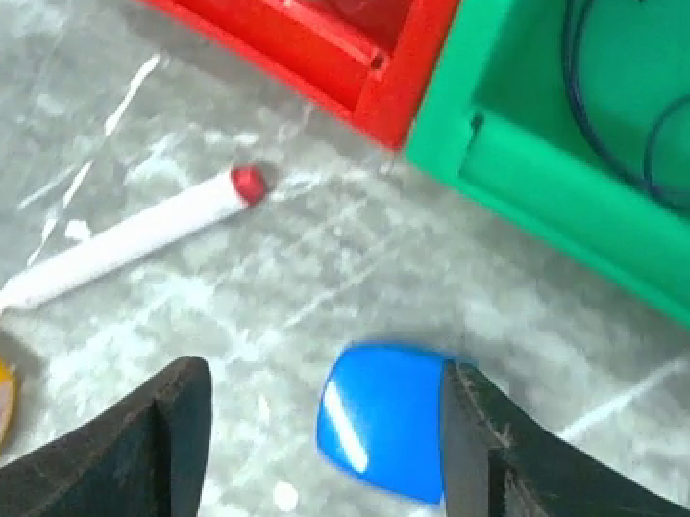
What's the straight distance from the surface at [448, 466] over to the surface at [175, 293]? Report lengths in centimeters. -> 16
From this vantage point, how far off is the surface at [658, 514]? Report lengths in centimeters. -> 8
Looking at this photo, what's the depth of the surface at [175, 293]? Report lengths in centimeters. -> 28
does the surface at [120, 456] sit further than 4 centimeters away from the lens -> yes
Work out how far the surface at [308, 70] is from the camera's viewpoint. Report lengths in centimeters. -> 23
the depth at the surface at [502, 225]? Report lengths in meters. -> 0.26
